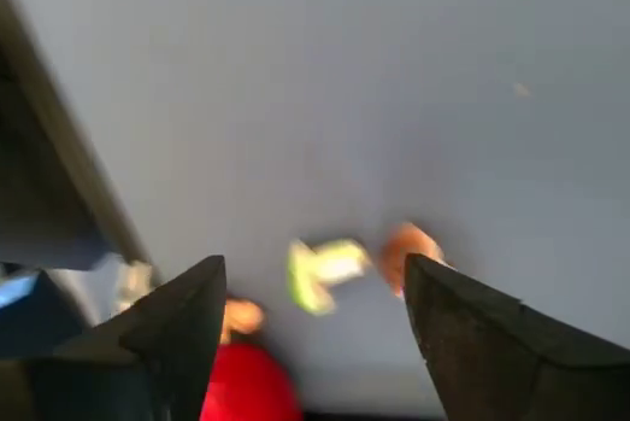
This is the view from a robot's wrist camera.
[request] Could you work out how far sideways the hand needs to shift to line up with the red strawberry at x=245, y=387?
[reply] left 2.9 centimeters
[request] vertical offset, wrist-cam image, gripper line to the red strawberry at x=245, y=387
[reply] down 8.2 centimeters
[request] how far ahead of the gripper tips is the red strawberry at x=245, y=387 along its axis
[reply] 4.0 centimeters
